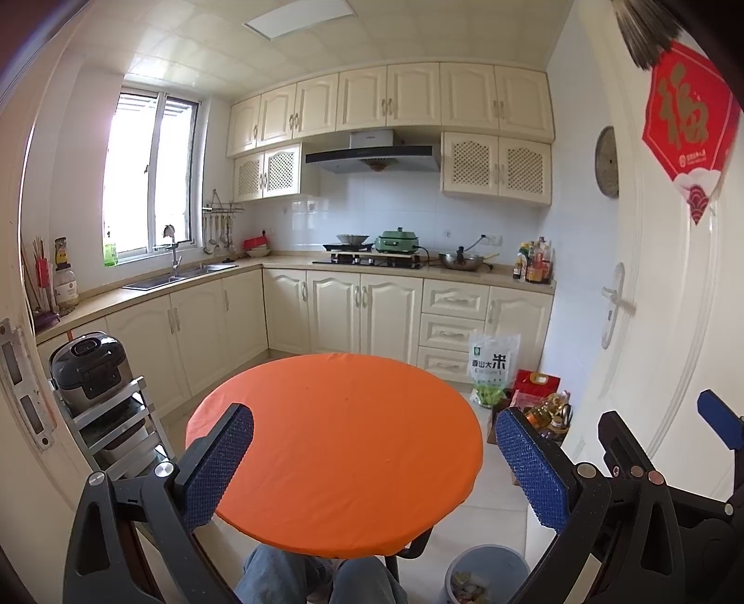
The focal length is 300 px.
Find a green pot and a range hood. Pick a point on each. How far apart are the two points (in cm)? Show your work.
Green pot: pixel (404, 242), depth ~ 218.1 cm
Range hood: pixel (373, 149), depth ~ 199.3 cm
Difference in the image plane ~ 74.3 cm
Depth difference = 218.1 - 199.3 = 18.8 cm
Straight-line distance = sqrt(difference in the image plane**2 + depth difference**2) = sqrt(74.3**2 + 18.8**2) = 76.6 cm
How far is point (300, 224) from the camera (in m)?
2.90
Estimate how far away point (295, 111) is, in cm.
213.3
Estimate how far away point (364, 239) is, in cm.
237.7
